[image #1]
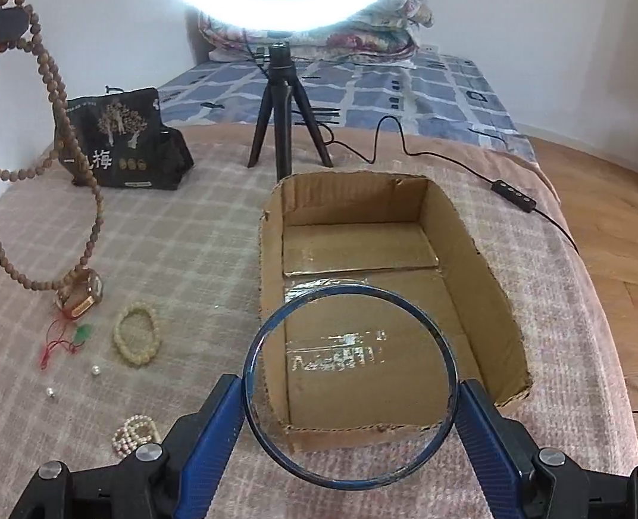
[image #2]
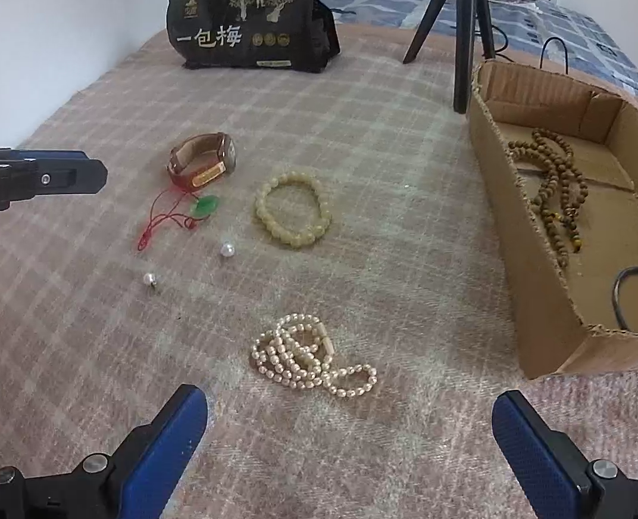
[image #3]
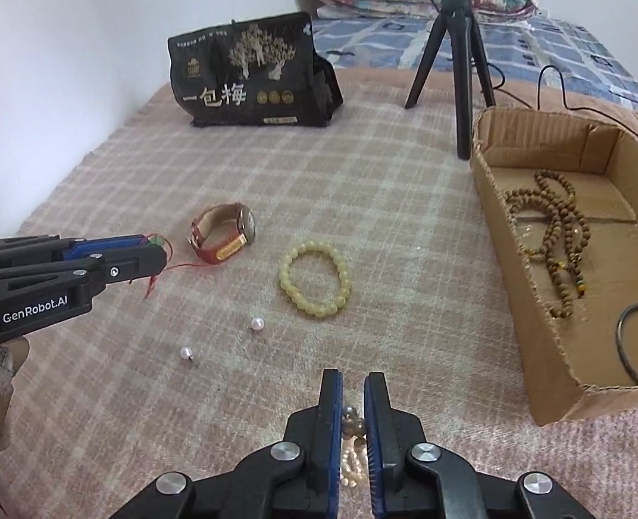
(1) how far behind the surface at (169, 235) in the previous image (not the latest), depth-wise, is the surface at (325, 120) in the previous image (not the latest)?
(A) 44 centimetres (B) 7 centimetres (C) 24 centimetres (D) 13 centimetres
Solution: (B) 7 centimetres
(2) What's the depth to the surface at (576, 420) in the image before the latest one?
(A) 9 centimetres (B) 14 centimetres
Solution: (B) 14 centimetres
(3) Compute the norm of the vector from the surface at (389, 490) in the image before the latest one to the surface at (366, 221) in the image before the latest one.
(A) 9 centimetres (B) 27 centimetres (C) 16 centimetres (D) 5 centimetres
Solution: (C) 16 centimetres
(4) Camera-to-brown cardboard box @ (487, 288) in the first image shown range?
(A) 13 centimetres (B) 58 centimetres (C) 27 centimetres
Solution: (C) 27 centimetres
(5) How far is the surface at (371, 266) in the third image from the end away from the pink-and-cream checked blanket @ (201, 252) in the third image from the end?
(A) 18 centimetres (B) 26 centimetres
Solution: (A) 18 centimetres
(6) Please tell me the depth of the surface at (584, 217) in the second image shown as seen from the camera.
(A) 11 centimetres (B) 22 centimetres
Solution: (B) 22 centimetres
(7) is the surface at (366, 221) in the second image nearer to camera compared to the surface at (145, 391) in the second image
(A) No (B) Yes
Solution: (A) No
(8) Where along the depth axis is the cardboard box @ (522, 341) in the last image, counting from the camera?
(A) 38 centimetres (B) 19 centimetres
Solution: (B) 19 centimetres
